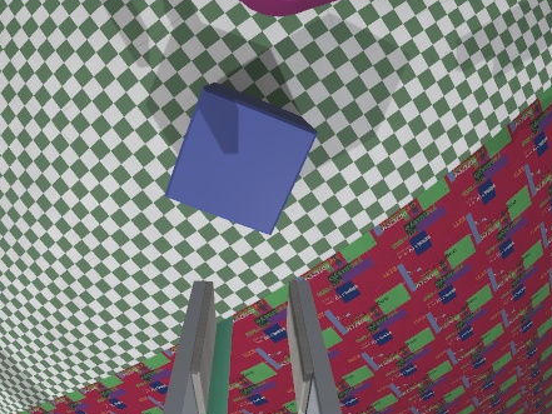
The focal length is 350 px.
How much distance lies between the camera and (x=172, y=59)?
0.170 m

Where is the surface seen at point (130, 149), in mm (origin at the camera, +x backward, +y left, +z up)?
(-187, 83, 32)

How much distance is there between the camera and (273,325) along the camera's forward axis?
1.334 metres

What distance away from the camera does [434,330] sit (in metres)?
1.432

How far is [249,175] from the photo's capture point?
14.5 cm

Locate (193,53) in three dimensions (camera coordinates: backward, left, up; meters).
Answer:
(-0.169, 0.043, 0.081)

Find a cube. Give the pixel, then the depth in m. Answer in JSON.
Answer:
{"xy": [239, 158], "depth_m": 0.142}

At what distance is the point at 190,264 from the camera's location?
8.58 inches

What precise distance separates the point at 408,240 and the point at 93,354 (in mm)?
1169

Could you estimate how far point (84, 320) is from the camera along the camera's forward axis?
23.3 cm

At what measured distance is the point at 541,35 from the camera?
174 mm

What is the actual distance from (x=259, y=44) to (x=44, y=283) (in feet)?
0.737

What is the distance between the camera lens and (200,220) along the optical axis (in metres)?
0.207
